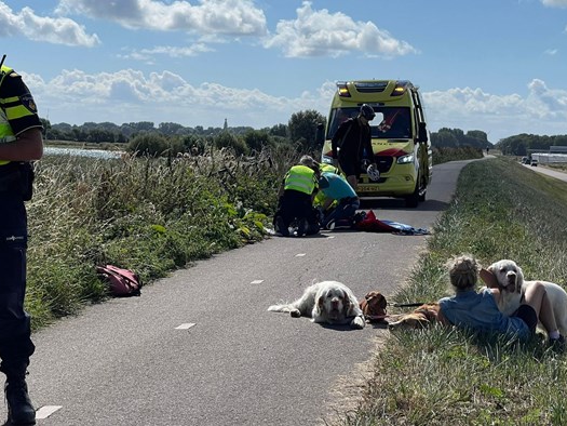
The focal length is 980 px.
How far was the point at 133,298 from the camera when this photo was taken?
10251 mm

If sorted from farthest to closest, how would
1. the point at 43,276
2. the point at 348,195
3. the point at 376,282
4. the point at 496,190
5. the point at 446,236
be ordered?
1. the point at 496,190
2. the point at 348,195
3. the point at 446,236
4. the point at 376,282
5. the point at 43,276

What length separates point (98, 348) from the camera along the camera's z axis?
25.4 feet

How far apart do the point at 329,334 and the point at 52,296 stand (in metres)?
2.76

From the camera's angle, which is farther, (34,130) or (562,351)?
(562,351)

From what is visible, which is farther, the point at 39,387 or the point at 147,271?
the point at 147,271

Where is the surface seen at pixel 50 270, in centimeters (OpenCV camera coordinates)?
(-230, 57, 970)

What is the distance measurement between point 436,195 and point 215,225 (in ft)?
48.5

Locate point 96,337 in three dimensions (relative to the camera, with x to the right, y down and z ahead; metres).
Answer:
(-1.56, 1.04, 8.20)

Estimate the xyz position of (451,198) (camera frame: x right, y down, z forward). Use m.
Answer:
(4.53, -0.39, 26.51)

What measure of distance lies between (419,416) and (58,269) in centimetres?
531

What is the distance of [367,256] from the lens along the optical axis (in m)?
13.6

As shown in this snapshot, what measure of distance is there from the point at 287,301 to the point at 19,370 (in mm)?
4703

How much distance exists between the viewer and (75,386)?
6495 mm

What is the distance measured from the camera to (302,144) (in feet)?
94.6

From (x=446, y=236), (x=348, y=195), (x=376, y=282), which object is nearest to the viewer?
(x=376, y=282)

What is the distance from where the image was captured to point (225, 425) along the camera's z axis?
221 inches

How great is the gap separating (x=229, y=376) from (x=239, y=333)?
157cm

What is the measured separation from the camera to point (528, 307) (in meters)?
7.78

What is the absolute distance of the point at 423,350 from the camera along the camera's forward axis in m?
6.94

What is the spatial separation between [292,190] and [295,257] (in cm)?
307

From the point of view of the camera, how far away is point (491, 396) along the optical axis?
19.3ft
